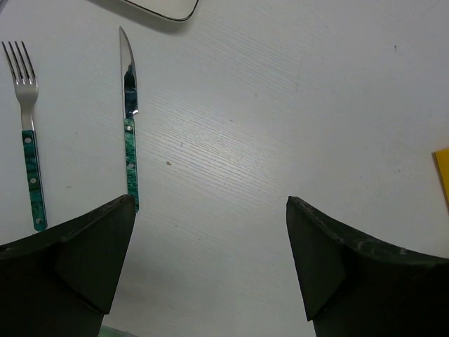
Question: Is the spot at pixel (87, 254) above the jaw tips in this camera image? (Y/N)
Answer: N.

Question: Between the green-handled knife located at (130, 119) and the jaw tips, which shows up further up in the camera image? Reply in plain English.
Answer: The green-handled knife located at (130, 119) is further up in the camera image.

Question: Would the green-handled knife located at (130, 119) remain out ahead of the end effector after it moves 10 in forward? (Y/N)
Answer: N

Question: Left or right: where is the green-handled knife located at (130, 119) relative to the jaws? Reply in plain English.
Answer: The green-handled knife located at (130, 119) lies to the gripper's left.

